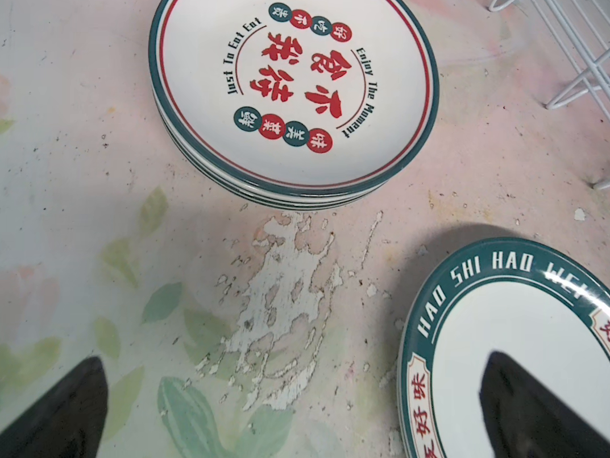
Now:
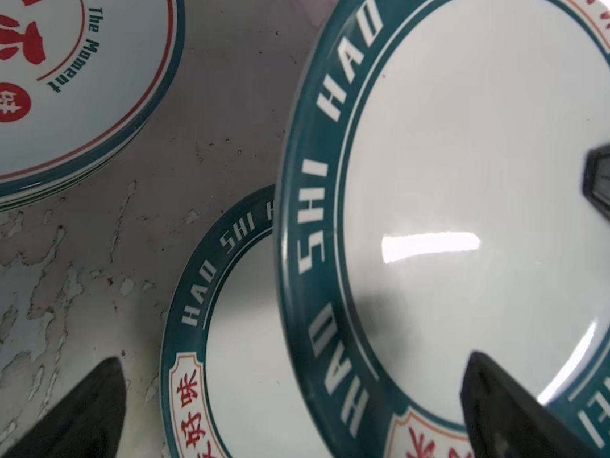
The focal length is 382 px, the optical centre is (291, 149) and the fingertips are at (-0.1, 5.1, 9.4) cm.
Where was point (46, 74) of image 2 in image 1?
[341, 125]
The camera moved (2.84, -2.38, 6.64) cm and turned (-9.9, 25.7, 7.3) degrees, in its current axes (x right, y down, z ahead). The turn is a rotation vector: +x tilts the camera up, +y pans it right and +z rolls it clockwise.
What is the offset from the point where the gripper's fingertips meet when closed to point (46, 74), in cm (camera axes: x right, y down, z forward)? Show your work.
In image 1: (341, 125)
Lens distortion: small
Without the rotation = (341, 125) rotated by (9.9, -25.7, -7.3) degrees = (156, 59)
Disparity in x = 156 - 46 = 110 px
Pixels from centre = 156 - 291 = -135 px
Depth = (focal length × move right - pixels from centre × move ahead) / disparity = (382 × 2.84 - (-135) × 6.64) / 110 = (1084.88 - (-896.4)) / 110 = 1981.28 / 110 = 18.0 cm
Right of the camera ≈ -11.5 cm
Down from the camera ≈ -3.3 cm
Offset = (right, down, depth) - fingertips = (-11.5, -3.3, 18.0) - (-0.1, 5.1, 9.4) = (-11.4, -8.4, 8.6) cm
Between the fingers? no
